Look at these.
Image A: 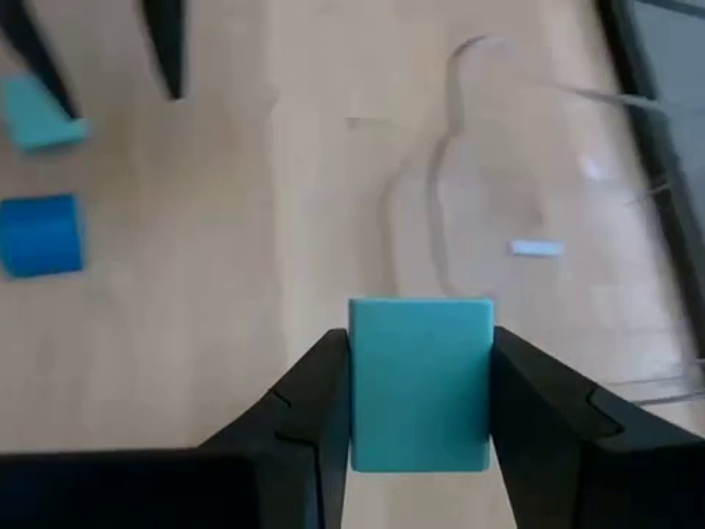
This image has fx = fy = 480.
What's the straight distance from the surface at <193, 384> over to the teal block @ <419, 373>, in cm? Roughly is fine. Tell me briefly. About 17 centimeters apart.
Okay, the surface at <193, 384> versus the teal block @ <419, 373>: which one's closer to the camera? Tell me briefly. The teal block @ <419, 373> is closer.
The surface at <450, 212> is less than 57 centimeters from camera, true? Yep.
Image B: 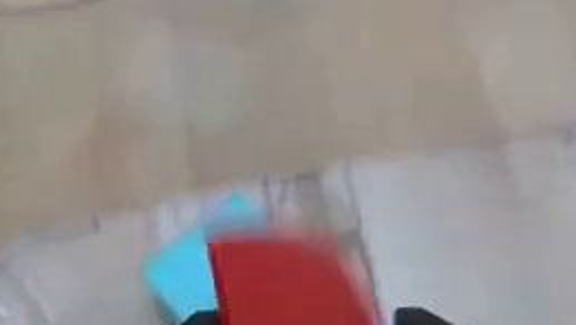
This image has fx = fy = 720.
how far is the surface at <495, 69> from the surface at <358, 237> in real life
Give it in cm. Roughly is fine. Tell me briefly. I'd say 7 centimeters.
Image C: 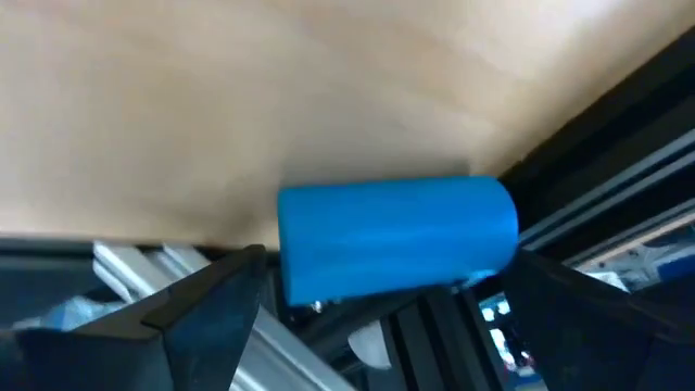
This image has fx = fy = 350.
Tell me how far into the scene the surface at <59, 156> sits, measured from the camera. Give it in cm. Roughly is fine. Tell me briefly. Maybe 8 centimeters.
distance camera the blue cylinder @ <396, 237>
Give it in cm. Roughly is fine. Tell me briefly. About 9 centimeters from the camera.
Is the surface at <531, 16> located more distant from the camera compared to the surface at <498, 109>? Nope.
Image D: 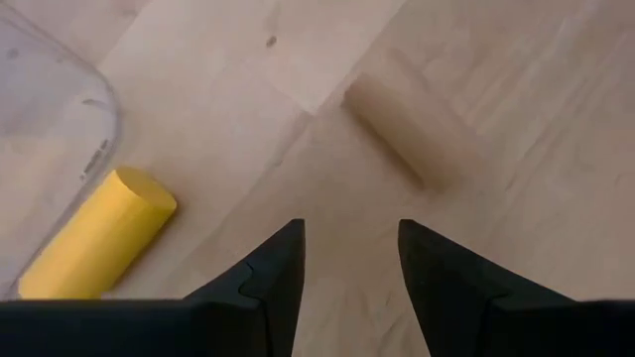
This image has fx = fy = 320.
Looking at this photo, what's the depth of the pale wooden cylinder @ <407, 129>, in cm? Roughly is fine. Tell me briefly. Close to 15 centimeters.
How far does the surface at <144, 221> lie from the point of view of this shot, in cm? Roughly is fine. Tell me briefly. The camera is 13 centimeters from the surface at <144, 221>.
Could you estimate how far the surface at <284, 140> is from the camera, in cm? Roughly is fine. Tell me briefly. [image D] It's roughly 15 centimeters from the lens.
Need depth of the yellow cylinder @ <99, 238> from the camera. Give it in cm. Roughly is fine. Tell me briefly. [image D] It's 12 centimeters away.
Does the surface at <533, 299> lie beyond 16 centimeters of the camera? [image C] Nope.
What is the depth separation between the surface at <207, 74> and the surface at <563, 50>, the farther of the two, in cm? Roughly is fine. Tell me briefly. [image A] 11 centimeters, approximately.
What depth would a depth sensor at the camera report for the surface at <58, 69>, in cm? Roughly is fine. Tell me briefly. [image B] The camera is 24 centimeters from the surface at <58, 69>.
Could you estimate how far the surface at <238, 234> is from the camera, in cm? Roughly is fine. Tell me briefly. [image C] The depth is 12 centimeters.
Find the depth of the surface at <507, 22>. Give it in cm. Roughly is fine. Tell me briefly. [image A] Around 38 centimeters.
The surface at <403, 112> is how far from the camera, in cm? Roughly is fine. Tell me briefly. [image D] I'd say 15 centimeters.
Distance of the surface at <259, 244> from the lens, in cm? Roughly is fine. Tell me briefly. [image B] Estimated at 10 centimeters.
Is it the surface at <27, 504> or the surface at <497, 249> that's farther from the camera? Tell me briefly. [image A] The surface at <497, 249> is further away.
